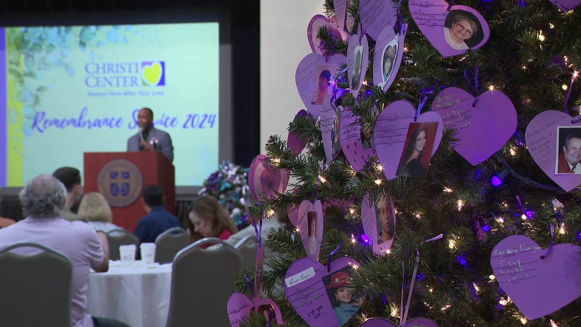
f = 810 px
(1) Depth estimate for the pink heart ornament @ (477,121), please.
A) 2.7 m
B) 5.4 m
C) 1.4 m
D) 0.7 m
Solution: C
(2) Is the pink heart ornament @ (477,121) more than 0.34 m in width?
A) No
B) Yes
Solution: A
